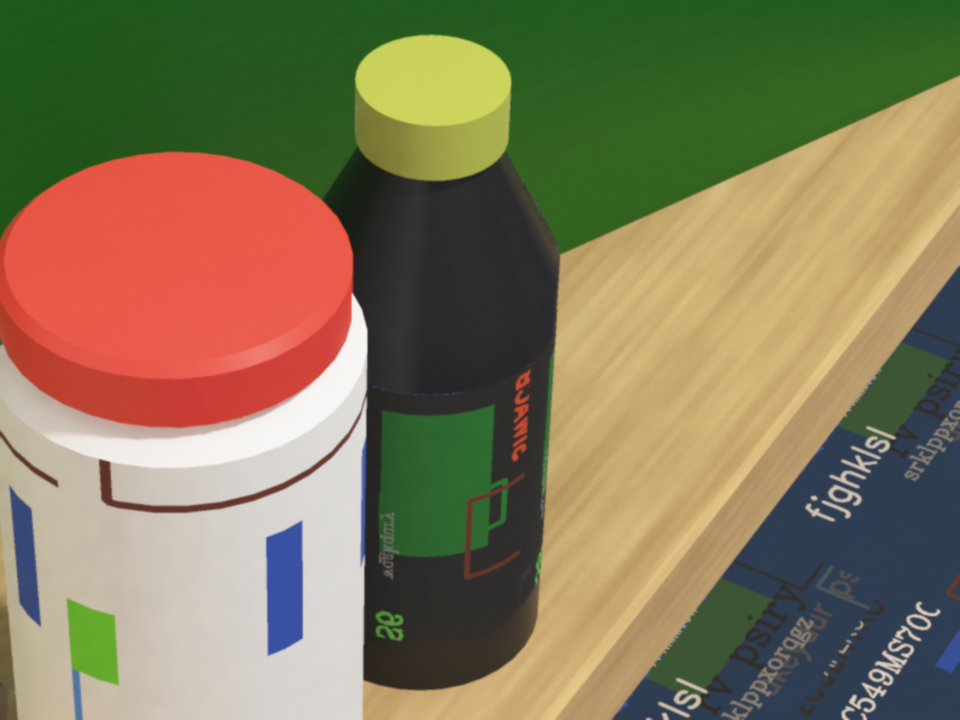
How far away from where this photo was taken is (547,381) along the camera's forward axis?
64.8 cm

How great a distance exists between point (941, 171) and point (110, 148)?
25.0cm

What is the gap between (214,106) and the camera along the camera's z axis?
693 mm

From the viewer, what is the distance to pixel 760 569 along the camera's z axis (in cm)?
168.6

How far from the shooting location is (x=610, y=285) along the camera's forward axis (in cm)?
79.0

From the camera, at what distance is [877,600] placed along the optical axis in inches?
65.80

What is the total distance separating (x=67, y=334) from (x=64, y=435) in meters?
0.019

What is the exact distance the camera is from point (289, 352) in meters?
0.548

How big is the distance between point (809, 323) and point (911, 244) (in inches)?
1.70

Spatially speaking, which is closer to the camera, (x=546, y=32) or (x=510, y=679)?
(x=510, y=679)

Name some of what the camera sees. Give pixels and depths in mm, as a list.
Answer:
- bottle (448, 363): 622 mm

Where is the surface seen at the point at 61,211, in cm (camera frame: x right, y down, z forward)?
(-7.5, -2.7, 57.2)

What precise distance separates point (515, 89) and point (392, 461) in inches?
5.65

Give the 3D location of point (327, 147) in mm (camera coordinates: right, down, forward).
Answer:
(-35, -49, 723)

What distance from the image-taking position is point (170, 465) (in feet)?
1.806

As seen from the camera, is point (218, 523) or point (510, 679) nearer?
point (218, 523)

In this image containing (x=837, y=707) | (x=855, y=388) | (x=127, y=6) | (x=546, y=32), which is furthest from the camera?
(x=837, y=707)

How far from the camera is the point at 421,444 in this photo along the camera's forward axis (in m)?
0.636
